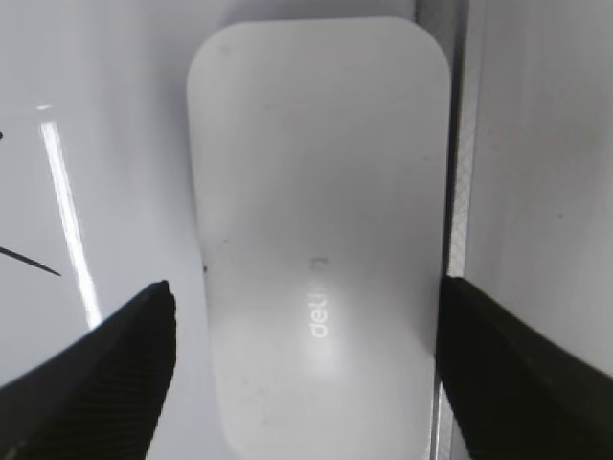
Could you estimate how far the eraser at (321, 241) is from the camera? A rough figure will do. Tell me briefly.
Close to 0.11 meters.

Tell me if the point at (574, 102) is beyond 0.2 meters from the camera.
nope

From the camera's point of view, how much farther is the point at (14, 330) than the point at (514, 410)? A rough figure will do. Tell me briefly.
Roughly 0.09 meters farther from the camera.

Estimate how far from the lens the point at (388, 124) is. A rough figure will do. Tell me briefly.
0.10 meters, roughly.

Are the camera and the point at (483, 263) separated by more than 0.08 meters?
yep

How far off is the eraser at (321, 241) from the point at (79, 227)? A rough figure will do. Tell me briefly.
It's about 0.09 meters.

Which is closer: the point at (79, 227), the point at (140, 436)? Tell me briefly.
the point at (140, 436)

